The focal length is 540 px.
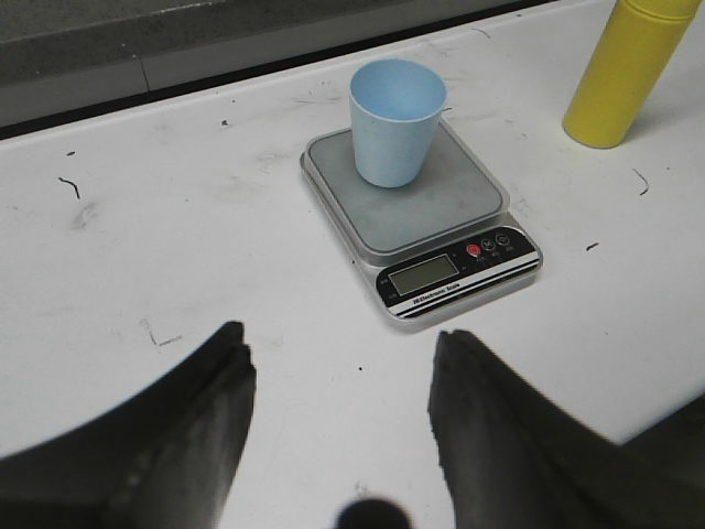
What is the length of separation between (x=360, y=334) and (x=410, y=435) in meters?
0.083

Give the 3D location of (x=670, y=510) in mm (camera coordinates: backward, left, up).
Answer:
(-62, -36, -31)

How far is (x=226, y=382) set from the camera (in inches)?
3.85

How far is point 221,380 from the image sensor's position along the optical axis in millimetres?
96

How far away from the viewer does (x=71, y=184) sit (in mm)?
495

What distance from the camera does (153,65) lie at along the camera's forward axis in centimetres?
54.6

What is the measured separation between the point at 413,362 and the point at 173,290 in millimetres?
197

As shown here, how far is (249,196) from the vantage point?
0.498m

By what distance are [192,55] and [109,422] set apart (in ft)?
1.773

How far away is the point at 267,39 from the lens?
582 millimetres

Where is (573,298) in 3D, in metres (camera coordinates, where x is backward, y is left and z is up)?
(-0.446, -0.181, -0.048)

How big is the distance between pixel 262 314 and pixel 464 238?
176mm

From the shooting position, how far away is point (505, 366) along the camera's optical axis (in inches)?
3.89

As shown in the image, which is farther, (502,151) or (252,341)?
(502,151)

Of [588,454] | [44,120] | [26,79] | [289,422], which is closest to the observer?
[588,454]

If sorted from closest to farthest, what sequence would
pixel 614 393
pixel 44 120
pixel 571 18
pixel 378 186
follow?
pixel 614 393
pixel 378 186
pixel 44 120
pixel 571 18

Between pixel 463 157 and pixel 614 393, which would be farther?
pixel 463 157

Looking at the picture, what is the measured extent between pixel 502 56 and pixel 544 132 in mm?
138

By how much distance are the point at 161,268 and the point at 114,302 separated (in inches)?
1.74

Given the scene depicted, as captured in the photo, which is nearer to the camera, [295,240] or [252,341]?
[252,341]

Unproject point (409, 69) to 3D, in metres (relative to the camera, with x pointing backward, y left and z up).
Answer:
(-0.435, -0.045, 0.136)

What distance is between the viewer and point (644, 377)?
1.329ft

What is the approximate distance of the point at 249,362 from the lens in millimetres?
114
